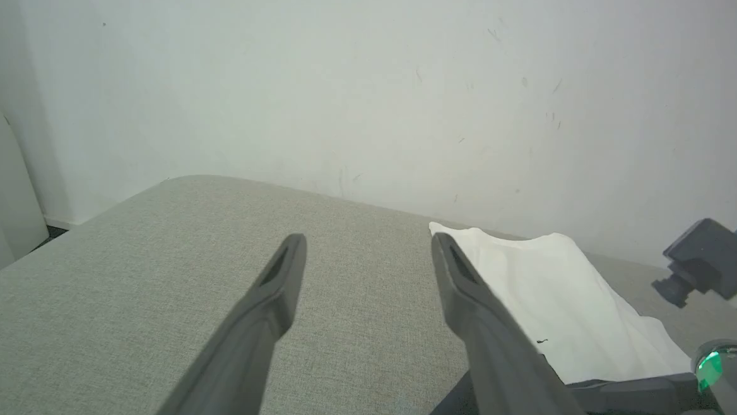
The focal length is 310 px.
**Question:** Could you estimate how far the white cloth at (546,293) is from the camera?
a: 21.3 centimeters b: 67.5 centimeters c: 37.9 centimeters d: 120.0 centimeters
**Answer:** c

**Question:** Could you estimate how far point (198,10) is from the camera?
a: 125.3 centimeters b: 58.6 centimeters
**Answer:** b

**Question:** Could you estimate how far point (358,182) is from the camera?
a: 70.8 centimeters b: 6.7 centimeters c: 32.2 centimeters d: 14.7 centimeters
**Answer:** a

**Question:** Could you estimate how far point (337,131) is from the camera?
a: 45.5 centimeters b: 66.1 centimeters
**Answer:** b

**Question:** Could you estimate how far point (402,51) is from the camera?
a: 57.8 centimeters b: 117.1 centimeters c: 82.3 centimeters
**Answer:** a

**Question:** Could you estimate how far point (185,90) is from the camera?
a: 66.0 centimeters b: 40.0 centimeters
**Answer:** a

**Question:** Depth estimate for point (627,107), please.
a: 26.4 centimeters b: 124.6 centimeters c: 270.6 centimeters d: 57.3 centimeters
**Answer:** d

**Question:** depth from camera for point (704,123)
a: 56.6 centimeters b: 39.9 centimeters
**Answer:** a

